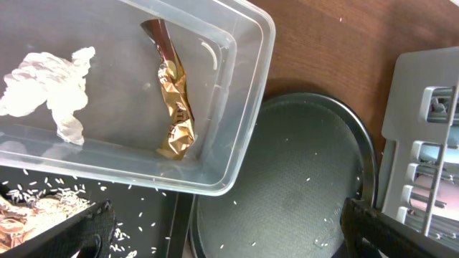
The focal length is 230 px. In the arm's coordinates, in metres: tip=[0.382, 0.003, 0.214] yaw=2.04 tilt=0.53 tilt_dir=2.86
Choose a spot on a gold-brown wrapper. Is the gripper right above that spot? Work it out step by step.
Gold-brown wrapper: at (179, 140)
Spot straight below the gripper: (168, 144)
Gap right in the image: about 0.013 m
Gap up in the image: about 0.006 m
Image right, in the arm's axes = (cos(yaw), sin(yaw)) = (cos(2.04), sin(2.04)) = (-0.452, 0.892)
Image up, in the arm's axes = (-sin(yaw), cos(yaw)) = (-0.892, -0.452)
Move = gap right * image right + gap up * image up = 0.013 * (-0.452, 0.892) + 0.006 * (-0.892, -0.452) = (-0.011, 0.009) m
Target = tip + move = (0.382, 0.003) + (-0.011, 0.009) = (0.371, 0.012) m
Distance to move = sqrt((-0.011)^2 + 0.009^2) = 0.014 m
Lined up (within 0.02 m)? 0.014 < 0.02, so yes
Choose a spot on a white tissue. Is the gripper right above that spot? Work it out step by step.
White tissue: at (46, 79)
Spot straight below the gripper: (168, 144)
Gap right in the image: about -0.111 m
Gap up in the image: about 0.068 m
Image right, in the arm's axes = (cos(yaw), sin(yaw)) = (cos(2.04), sin(2.04)) = (-0.452, 0.892)
Image up, in the arm's axes = (-sin(yaw), cos(yaw)) = (-0.892, -0.452)
Move = gap right * image right + gap up * image up = -0.111 * (-0.452, 0.892) + 0.068 * (-0.892, -0.452) = (-0.010, -0.130) m
Target = tip + move = (0.382, 0.003) + (-0.010, -0.130) = (0.372, -0.127) m
Distance to move = sqrt((-0.010)^2 + (-0.130)^2) = 0.130 m
Lined up (within 0.02 m)? 0.130 >= 0.02, so no
